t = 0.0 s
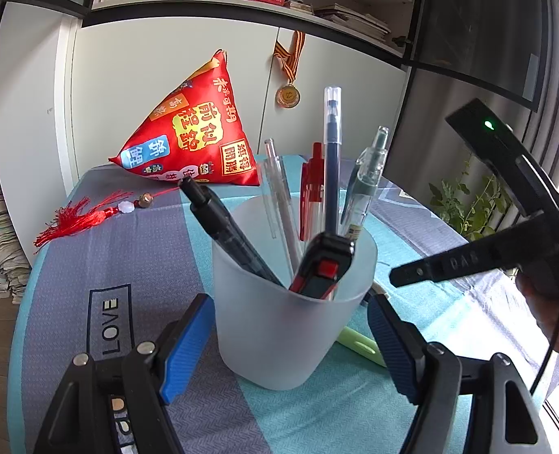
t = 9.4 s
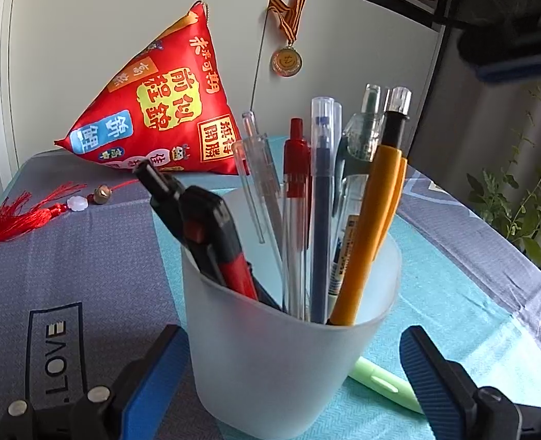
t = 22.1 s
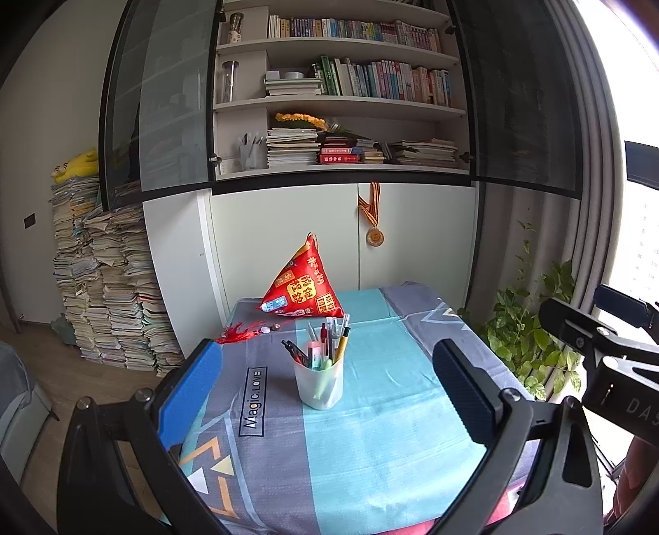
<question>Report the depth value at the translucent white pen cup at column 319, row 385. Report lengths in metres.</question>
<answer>about 0.340 metres</answer>
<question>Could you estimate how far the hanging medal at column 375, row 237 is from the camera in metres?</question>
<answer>about 0.908 metres</answer>
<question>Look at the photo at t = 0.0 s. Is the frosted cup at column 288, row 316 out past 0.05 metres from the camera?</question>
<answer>yes</answer>
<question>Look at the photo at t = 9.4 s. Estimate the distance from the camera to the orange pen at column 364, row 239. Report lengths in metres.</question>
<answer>about 0.080 metres</answer>
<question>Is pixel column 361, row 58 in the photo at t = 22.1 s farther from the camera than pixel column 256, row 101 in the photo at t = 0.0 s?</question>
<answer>yes</answer>
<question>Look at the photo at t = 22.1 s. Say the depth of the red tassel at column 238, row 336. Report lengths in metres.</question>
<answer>about 0.538 metres</answer>
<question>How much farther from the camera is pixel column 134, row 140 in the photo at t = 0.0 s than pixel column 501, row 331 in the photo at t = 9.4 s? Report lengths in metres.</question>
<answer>0.039 metres</answer>
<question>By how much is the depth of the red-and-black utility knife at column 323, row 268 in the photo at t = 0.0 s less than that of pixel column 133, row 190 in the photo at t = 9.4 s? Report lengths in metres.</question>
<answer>0.218 metres</answer>
